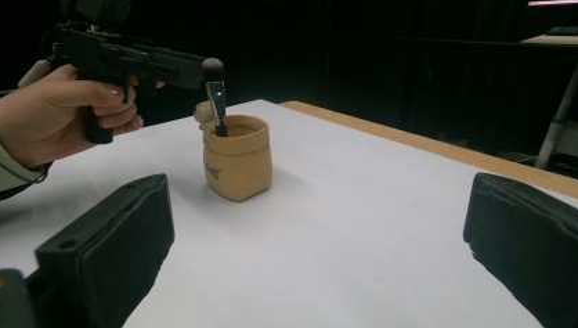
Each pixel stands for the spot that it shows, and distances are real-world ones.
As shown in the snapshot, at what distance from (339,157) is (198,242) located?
0.23 meters

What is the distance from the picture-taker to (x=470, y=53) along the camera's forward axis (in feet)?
3.38

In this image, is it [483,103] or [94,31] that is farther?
[483,103]

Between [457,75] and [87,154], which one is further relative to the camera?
[457,75]

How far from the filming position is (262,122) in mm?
343

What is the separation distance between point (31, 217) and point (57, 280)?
0.36 m

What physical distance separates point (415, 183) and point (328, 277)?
18.5 centimetres

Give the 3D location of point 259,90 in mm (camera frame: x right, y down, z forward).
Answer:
(-134, -331, 1357)

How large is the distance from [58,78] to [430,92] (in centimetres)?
155.5

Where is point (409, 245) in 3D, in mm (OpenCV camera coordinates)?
(108, 73, 267)

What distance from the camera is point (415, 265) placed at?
24.6 centimetres

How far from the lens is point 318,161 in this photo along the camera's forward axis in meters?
0.42

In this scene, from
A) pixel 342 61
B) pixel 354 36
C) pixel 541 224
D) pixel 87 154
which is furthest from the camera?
pixel 342 61

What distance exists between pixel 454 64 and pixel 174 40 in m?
1.53

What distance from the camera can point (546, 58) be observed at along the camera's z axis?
0.90 m

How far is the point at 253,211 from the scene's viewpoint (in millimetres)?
321

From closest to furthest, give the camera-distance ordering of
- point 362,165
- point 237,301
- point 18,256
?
point 237,301 < point 18,256 < point 362,165

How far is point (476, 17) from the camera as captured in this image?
62.83 inches

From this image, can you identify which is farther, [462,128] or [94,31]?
[462,128]

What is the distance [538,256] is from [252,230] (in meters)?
0.25

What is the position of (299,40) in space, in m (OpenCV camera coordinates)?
(0.049, -0.587, 1.429)

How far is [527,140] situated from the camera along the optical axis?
1775mm

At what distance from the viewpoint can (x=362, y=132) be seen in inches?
20.36
